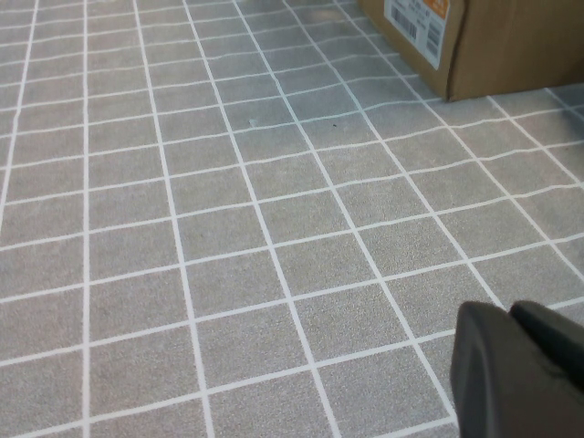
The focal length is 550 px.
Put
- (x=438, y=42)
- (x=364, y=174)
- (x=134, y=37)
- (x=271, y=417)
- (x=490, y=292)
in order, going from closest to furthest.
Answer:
1. (x=271, y=417)
2. (x=490, y=292)
3. (x=364, y=174)
4. (x=438, y=42)
5. (x=134, y=37)

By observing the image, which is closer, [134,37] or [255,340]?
[255,340]

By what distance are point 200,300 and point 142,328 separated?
0.098 ft

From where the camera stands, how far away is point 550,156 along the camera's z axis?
359mm

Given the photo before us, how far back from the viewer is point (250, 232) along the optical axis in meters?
0.310

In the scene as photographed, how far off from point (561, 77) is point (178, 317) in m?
0.332

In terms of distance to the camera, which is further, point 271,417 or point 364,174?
point 364,174

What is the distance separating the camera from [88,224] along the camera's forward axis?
1.039 feet

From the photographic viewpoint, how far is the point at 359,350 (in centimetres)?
25.0

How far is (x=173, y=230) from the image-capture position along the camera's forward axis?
31.2cm

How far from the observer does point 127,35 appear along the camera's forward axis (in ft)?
1.652

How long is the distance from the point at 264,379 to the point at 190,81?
278 millimetres

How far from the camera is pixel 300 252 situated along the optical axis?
11.72 inches

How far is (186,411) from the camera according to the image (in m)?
0.230

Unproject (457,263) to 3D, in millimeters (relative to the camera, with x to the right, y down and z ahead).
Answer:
(88, 17, 291)

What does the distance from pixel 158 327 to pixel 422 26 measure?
299mm

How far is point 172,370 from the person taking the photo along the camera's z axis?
245mm

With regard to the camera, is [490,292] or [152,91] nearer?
[490,292]

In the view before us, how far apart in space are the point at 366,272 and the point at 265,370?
0.077 m

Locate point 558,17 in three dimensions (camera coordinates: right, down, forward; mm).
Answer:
(180, -143, 373)

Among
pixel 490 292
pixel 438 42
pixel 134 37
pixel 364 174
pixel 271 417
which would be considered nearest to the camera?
pixel 271 417

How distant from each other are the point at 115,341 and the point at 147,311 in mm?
21

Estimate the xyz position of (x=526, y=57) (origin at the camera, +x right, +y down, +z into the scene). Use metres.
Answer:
(0.167, -0.122, 0.392)
